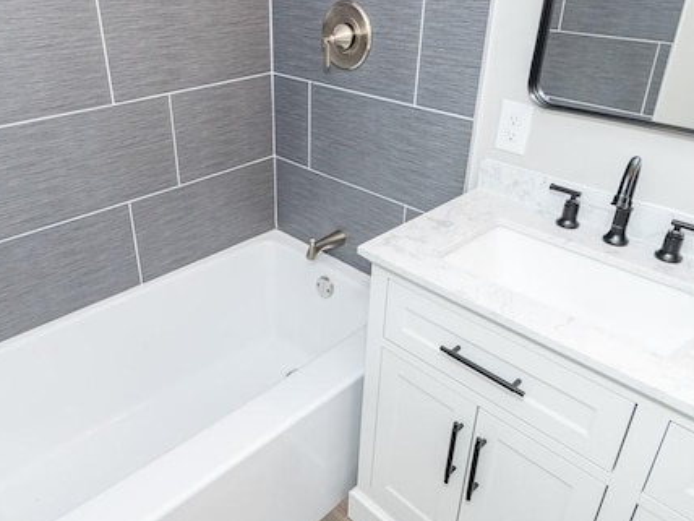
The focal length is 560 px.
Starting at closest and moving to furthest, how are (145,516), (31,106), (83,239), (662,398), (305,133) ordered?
1. (662,398)
2. (145,516)
3. (31,106)
4. (83,239)
5. (305,133)

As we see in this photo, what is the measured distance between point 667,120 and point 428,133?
0.54 meters

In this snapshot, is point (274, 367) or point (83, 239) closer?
point (83, 239)

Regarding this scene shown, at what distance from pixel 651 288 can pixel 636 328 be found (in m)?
0.09

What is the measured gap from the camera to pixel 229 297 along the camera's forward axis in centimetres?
201

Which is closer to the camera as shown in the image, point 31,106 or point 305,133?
point 31,106

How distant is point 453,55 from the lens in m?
1.38

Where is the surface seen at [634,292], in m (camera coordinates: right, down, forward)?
(0.58, 0.06, 1.21)

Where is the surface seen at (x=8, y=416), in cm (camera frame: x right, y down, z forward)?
(-96, 44, 152)

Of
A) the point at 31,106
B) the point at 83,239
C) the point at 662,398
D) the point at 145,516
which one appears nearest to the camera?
the point at 662,398

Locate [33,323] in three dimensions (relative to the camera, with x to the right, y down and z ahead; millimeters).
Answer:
(-903, 183, 1537)

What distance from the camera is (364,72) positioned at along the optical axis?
1571 millimetres

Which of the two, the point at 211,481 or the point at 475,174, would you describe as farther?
the point at 475,174

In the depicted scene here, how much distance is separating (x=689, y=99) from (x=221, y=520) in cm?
130

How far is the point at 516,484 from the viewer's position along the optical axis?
3.84ft

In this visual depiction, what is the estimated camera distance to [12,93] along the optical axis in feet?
4.13

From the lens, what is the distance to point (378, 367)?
1.34m

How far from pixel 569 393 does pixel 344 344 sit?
2.22 ft

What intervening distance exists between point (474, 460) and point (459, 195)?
2.16 feet

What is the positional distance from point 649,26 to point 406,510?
1.22 meters

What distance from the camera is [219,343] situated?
2.02m

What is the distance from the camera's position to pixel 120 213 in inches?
63.3

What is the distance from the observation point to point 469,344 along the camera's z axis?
1120 mm
